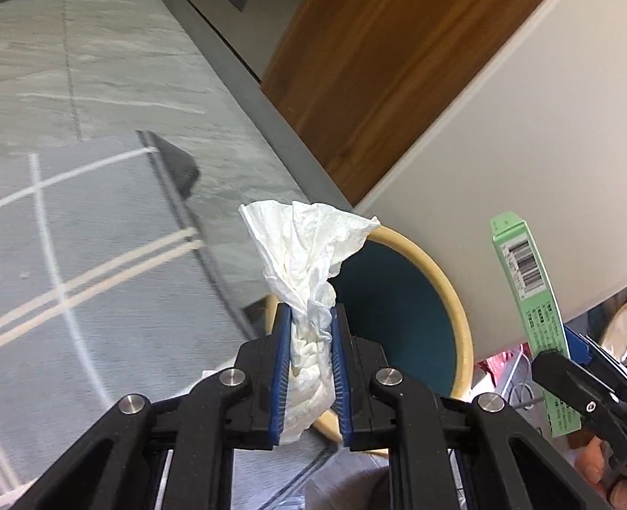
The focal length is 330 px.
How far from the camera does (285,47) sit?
61.8 centimetres

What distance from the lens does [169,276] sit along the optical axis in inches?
10.57

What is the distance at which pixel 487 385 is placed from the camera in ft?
1.999

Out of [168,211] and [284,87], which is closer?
[168,211]

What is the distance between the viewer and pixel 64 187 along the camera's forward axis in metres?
0.250

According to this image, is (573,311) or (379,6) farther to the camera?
(379,6)

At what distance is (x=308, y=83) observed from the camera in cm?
61.1

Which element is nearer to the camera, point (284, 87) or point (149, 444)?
point (149, 444)

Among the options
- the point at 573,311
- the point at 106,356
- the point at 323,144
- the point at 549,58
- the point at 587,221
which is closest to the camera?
the point at 106,356

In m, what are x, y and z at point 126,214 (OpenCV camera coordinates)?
(-0.178, -0.037, 0.274)

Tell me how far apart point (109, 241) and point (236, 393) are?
250mm

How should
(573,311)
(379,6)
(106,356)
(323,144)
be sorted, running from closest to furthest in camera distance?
1. (106,356)
2. (573,311)
3. (379,6)
4. (323,144)

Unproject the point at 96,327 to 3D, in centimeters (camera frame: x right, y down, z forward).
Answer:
(-17.3, 6.0, 21.6)

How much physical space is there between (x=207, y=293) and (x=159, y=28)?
108.6 cm

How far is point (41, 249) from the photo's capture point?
0.705ft

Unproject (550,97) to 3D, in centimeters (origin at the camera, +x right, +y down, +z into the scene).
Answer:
(25.5, -16.4, 25.2)

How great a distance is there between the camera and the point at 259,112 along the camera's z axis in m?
0.756

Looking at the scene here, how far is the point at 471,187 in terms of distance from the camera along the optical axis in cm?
35.9

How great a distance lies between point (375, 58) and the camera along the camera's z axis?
1.601 feet

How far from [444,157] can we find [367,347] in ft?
1.144

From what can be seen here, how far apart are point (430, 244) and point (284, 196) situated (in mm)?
384

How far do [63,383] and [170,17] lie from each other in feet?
4.183
